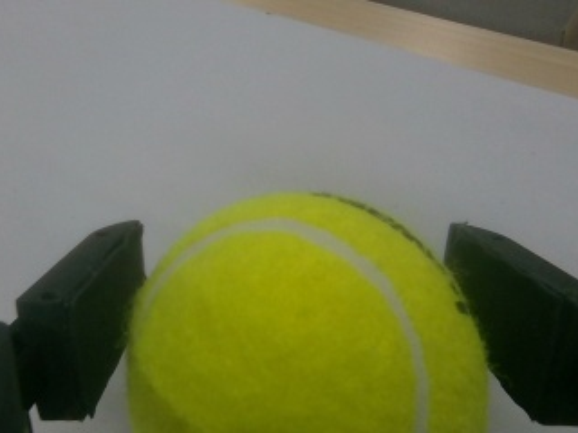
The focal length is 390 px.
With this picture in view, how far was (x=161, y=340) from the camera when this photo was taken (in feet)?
0.20

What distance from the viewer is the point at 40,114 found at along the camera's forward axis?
170mm

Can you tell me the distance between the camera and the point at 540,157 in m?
0.18

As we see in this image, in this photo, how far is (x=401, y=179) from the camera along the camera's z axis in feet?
0.54

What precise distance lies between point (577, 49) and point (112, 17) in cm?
171.9

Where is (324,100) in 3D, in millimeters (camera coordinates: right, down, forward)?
(17, -56, 192)

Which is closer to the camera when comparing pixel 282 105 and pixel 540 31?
pixel 282 105

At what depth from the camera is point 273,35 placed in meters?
0.23

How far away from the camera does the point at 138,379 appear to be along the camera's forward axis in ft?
0.20

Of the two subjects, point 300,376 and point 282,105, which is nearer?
point 300,376

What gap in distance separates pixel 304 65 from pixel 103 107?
104 millimetres

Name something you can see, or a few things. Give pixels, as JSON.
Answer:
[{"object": "tennis ball", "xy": [307, 325]}]

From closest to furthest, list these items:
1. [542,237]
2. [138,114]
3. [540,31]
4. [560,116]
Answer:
[542,237]
[138,114]
[560,116]
[540,31]

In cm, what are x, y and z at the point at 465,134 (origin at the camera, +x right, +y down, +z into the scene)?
(7.9, -3.7, 18.4)

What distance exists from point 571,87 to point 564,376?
0.799ft

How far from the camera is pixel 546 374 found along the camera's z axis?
2.70 inches

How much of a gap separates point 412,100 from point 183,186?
120 millimetres

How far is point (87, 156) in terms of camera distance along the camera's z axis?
0.16m
